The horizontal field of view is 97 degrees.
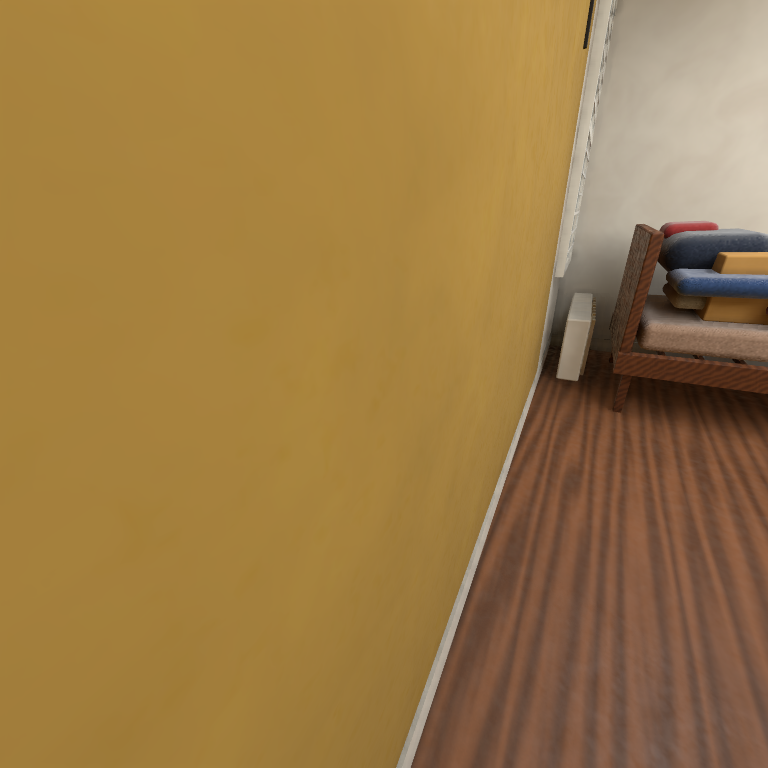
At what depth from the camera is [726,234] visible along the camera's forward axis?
6.747 ft

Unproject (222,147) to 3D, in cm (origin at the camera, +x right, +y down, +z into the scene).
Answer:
(-8.9, -13.0, 18.6)

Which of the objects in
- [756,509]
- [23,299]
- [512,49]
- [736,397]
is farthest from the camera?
[736,397]

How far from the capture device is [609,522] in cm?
155.8

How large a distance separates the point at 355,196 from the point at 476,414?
0.72 meters

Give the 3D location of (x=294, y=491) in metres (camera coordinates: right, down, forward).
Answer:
(-0.077, 0.093, 0.292)

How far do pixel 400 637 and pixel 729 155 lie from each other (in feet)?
12.21

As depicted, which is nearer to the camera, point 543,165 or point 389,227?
point 389,227

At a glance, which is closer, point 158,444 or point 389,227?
point 158,444

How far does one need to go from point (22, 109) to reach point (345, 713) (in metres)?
0.67

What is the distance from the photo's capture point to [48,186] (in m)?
0.13

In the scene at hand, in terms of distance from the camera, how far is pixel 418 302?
45.1cm

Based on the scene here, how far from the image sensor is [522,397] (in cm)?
200.4

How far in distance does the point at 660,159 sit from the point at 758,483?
242.9 cm

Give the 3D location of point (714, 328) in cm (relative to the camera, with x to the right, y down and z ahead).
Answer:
(192.6, -32.3, 197.1)

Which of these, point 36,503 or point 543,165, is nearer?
point 36,503

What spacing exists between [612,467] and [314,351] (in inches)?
83.95

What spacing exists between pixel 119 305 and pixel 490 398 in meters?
1.01

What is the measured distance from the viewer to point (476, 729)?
37.90 inches

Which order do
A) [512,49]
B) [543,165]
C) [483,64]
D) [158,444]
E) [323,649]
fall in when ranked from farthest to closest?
[543,165], [512,49], [483,64], [323,649], [158,444]

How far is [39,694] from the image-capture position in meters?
0.16

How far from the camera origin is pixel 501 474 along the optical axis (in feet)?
5.51

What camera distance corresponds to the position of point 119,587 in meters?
0.18
